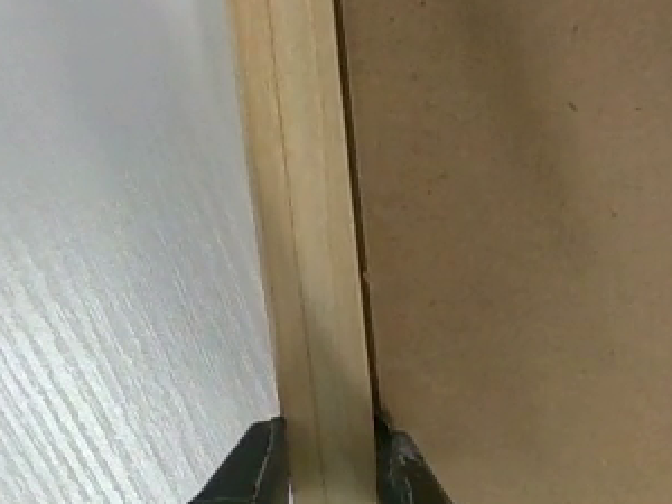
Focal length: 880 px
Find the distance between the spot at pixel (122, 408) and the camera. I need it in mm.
153 millimeters
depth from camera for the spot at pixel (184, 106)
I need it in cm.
13.9 centimeters
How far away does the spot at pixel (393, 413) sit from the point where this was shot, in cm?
15.0 centimeters
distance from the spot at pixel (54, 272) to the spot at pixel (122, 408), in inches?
1.1 inches
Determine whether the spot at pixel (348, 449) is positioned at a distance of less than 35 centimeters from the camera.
yes
